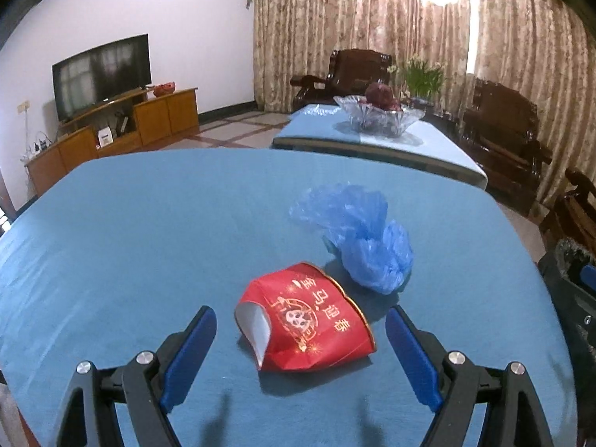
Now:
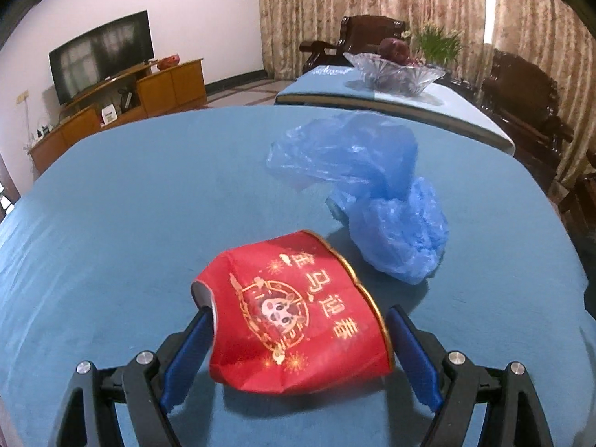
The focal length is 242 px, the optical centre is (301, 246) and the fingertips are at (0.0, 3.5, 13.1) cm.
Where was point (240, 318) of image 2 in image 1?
[278, 323]
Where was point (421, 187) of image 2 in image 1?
[392, 228]
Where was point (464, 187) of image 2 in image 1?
[432, 222]
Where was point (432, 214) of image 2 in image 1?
[400, 247]
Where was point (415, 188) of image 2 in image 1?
[388, 229]
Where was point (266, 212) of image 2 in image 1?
[280, 247]
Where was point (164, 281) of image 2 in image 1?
[190, 299]
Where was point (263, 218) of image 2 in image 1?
[276, 252]
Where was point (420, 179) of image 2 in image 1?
[392, 222]
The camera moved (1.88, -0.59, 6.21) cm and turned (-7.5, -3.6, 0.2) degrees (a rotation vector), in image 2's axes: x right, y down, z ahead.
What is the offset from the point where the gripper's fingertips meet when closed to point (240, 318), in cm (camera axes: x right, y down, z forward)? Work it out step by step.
Match in image 1: (278, 323)
Lens distortion: small
With the camera's turn undone = (278, 323) rotated by (7.5, 3.6, -0.2) degrees = (294, 289)
Disparity in x = 294 − 240 = 54 px
Pixels from centre = 294 − 301 = -7 px
Depth = (focal length × move right − pixels from centre × move ahead) / disparity = (242 × 1.88 − (-7) × 6.21) / 54 = (454.96 − (-43.47)) / 54 = 498.43 / 54 = 9.2 cm
Right of the camera ≈ -2.4 cm
Down from the camera ≈ 2.9 cm
Offset = (right, down, depth) − fingertips = (-2.4, 2.9, 9.2) − (0.0, 3.5, 13.1) = (-2.4, -0.6, -3.9) cm
Between the fingers? maybe
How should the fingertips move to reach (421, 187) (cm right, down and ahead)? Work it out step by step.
Match in image 1: (392, 228)
Lens distortion: too large to triangulate
Depth ≈ 14.3 cm
Right of the camera ≈ 8.0 cm
Down from the camera ≈ -3.9 cm
Offset = (right, down, depth) − fingertips = (8.0, -3.9, 14.3) − (0.0, 3.5, 13.1) = (8.0, -7.4, 1.2) cm
Between the fingers? no
